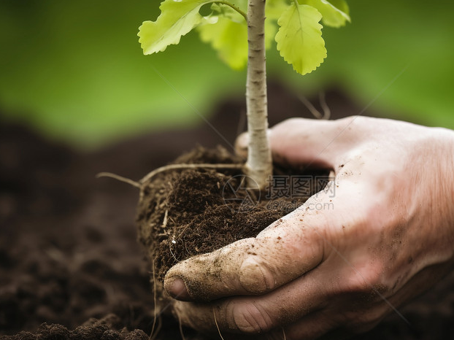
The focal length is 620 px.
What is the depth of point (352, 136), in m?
0.342
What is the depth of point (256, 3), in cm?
31.1
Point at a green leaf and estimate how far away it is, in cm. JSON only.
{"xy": [175, 20], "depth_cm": 30.4}
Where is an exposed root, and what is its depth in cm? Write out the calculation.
Position in the image: (168, 168)
Opposite edges: (96, 177), (244, 164)
Apparent size = sqrt((244 - 96)**2 + (177 - 164)**2) = 149 px
Physical size ~ 8.5 cm
Depth = focal length * physical size / apparent size = 620 * 8.5 / 149 = 35.4 cm
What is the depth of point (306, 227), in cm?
28.4
